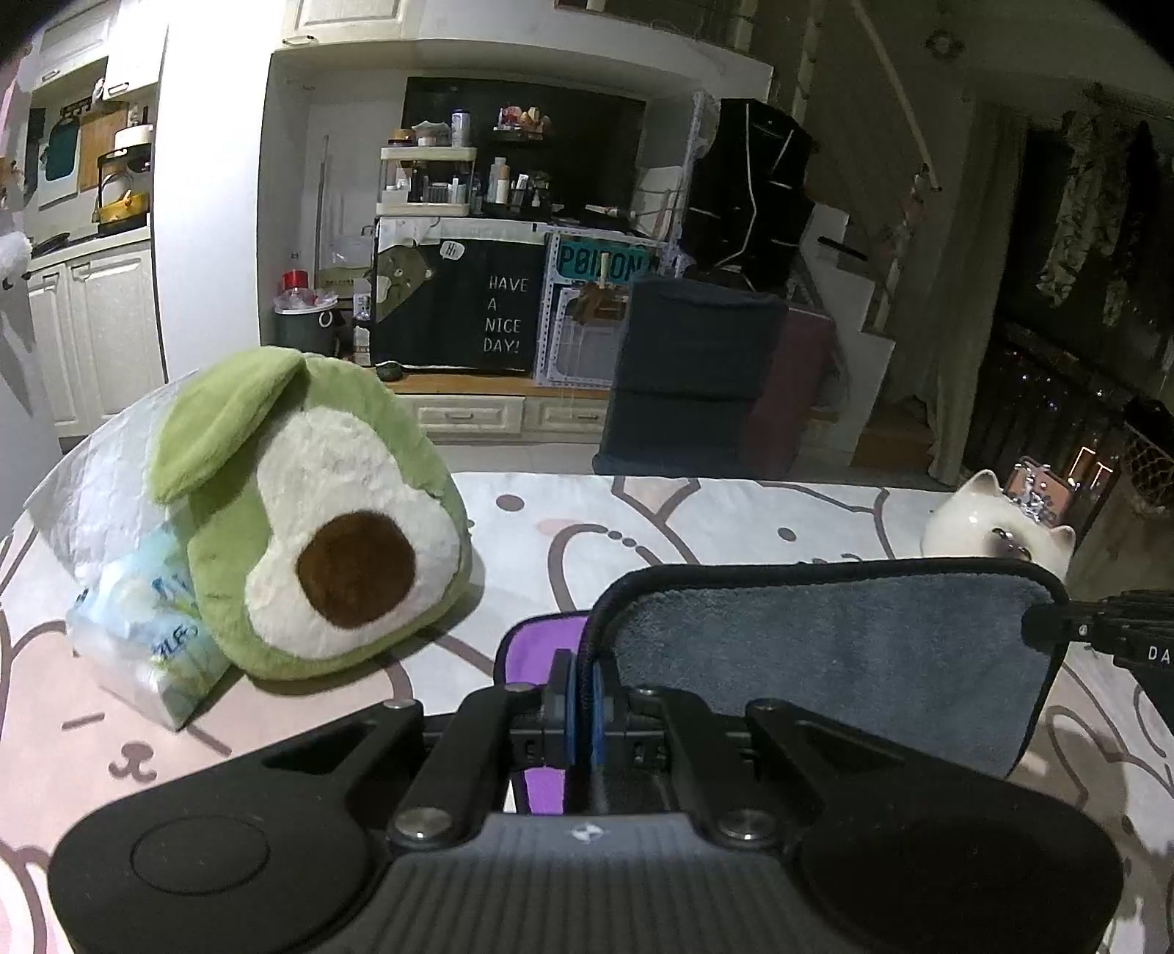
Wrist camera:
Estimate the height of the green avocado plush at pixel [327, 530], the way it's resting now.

0.164 metres

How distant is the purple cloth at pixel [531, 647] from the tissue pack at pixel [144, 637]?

0.234 metres

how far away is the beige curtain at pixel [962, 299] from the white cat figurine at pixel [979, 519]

2.742 metres

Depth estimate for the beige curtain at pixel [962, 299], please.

2.232 metres

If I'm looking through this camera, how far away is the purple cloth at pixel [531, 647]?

0.341 metres

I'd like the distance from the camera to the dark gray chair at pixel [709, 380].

1.160 metres

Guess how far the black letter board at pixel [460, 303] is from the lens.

1.798 metres

